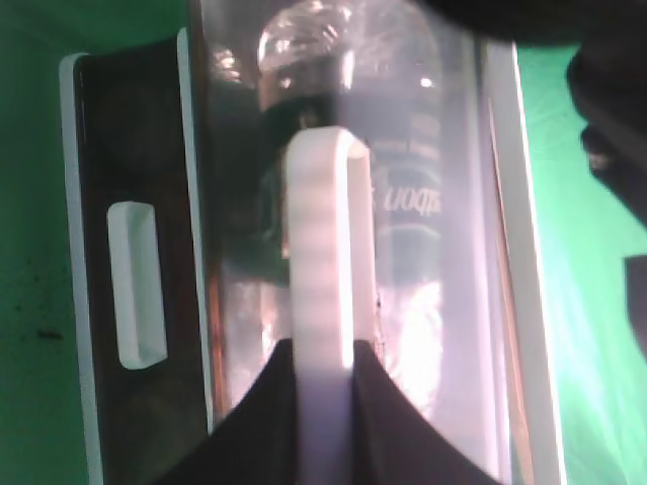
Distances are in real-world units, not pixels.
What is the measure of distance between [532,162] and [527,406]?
0.261m

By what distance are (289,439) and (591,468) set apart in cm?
40.6

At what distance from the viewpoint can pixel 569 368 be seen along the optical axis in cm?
40.0

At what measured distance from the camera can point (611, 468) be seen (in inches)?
15.39

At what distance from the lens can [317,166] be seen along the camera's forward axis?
0.099 m

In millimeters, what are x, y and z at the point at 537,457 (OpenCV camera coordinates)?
(97, 97, 231)

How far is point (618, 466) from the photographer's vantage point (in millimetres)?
390

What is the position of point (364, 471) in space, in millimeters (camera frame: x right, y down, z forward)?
(6, 37, 81)

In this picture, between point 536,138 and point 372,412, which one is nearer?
point 372,412

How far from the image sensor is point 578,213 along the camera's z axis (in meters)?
0.417

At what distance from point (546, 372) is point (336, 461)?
16.6cm

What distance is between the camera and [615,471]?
390mm

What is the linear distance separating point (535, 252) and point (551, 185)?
21.7cm

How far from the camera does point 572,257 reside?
415 millimetres

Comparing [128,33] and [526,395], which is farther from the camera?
[128,33]

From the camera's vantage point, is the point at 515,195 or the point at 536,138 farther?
the point at 536,138

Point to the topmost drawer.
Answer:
(237, 305)

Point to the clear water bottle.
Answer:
(409, 193)

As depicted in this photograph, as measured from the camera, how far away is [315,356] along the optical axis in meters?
0.098
